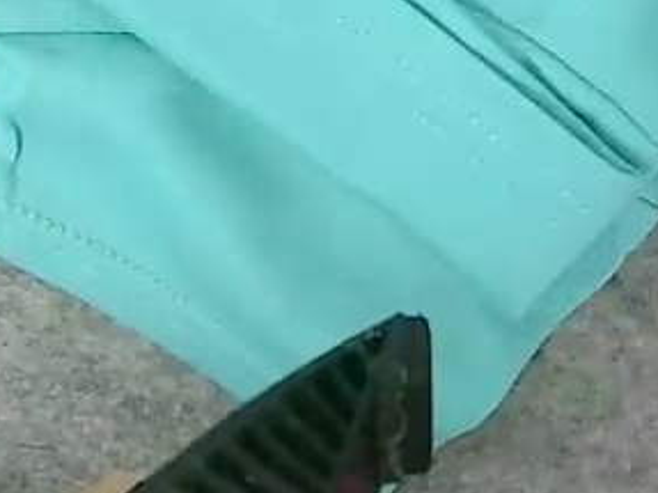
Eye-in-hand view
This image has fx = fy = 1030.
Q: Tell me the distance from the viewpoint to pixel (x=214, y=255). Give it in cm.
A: about 22.9 centimeters
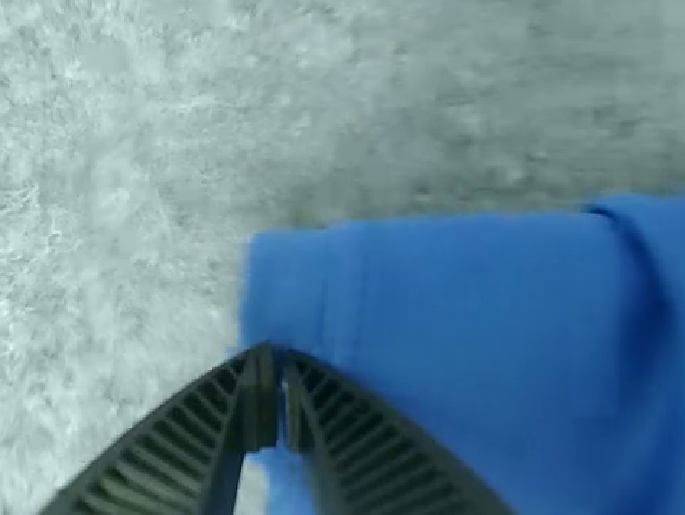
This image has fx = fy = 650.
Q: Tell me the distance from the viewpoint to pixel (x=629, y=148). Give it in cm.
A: about 14.3 centimeters
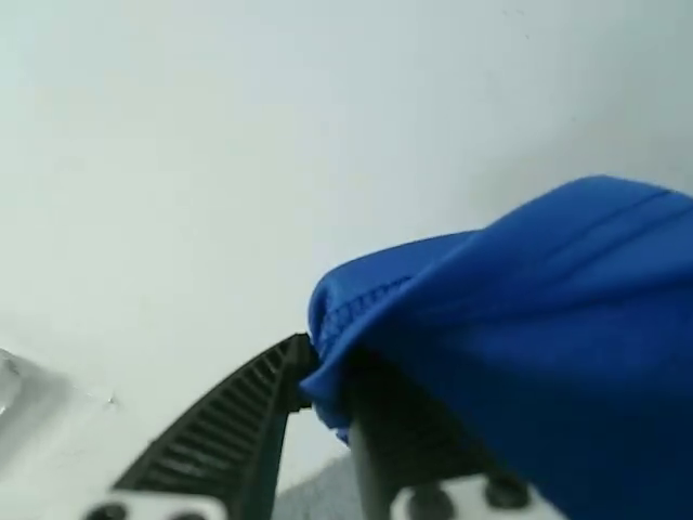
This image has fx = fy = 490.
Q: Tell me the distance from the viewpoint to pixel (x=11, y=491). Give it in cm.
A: about 47.4 centimeters
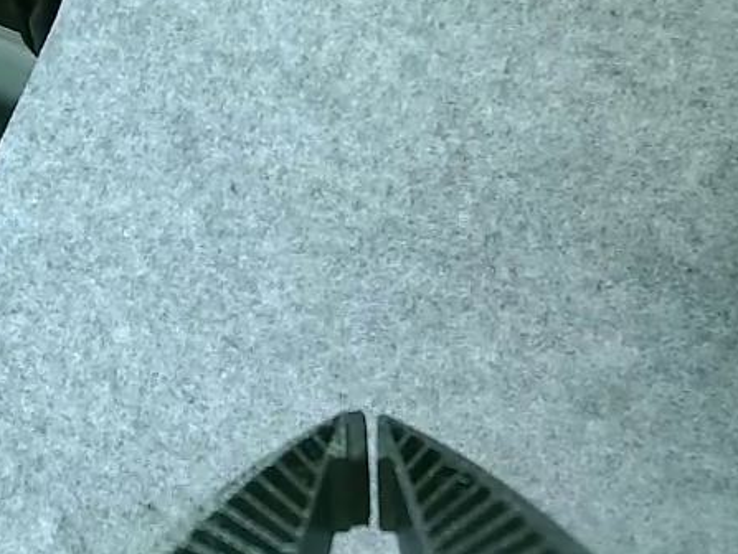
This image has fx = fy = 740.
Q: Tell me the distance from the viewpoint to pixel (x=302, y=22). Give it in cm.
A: about 34.1 centimeters
